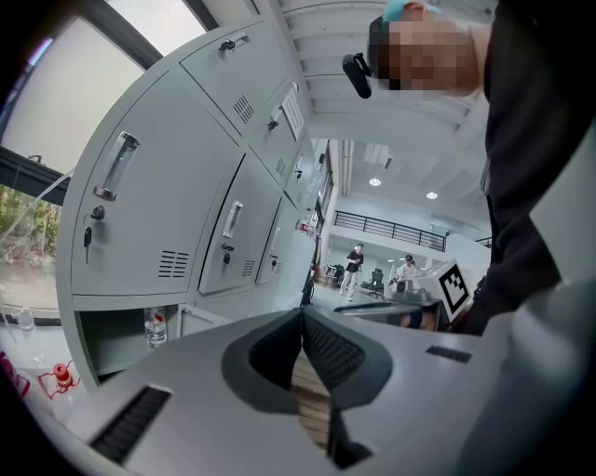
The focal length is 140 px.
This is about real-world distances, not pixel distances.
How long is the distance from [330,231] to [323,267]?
1.35 m

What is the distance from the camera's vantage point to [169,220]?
223 millimetres

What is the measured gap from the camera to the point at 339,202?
5205 millimetres

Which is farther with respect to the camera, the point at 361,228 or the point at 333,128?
the point at 361,228

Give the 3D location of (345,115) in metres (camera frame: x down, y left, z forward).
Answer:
(-1.566, -0.596, 1.394)

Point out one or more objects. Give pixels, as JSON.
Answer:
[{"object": "clear plastic bottle", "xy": [155, 326]}]

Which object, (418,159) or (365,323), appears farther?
(418,159)

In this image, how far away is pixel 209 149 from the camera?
26.0cm

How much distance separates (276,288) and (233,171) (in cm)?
71.0

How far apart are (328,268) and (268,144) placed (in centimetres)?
444.8

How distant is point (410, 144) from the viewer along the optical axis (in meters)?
1.12

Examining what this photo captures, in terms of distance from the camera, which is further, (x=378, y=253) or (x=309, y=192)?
(x=378, y=253)

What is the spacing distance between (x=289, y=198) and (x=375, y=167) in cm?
479.3

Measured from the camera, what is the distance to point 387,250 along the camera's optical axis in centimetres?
447.3

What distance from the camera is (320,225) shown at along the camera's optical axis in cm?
494.9

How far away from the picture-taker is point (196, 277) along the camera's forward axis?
0.31m

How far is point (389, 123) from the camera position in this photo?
1198 millimetres

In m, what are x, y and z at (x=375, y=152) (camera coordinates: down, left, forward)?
(-2.652, -2.341, 3.570)
